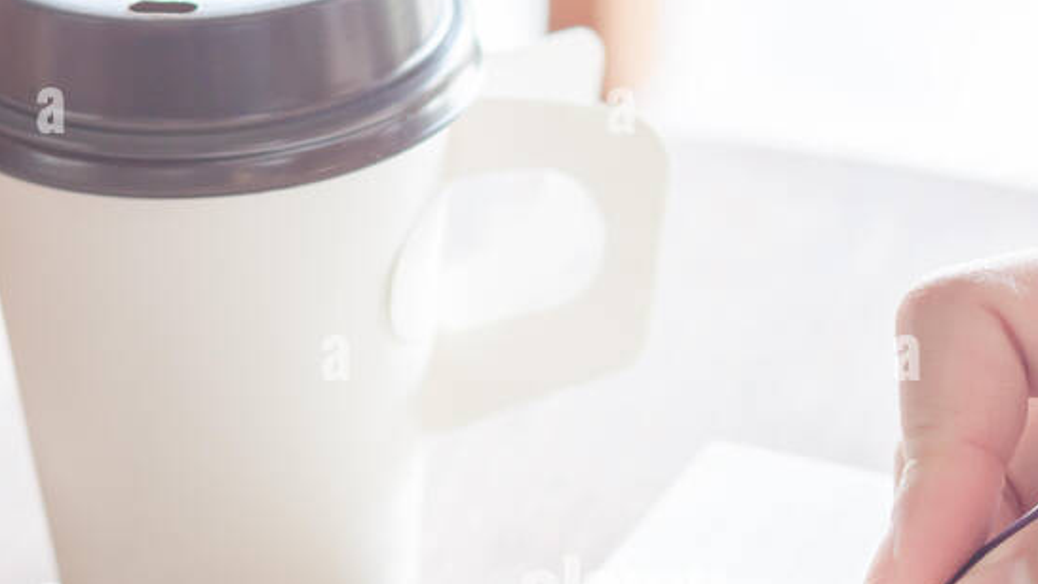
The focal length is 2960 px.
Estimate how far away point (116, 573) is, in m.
0.457
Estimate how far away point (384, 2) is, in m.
0.411
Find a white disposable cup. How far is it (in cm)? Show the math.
Pixel: (284, 381)
Edge pixels: (52, 529), (658, 143)
Size in pixels = sqrt((658 - 52)^2 + (529 - 143)^2) = 718 px
Real size ≈ 10.7 cm
Distance from the camera = focal length * real size / size in pixels = 2960 * 10.7 / 718 = 44.1 cm
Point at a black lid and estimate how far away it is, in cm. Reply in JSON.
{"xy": [196, 42], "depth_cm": 40.0}
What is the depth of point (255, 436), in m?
0.436
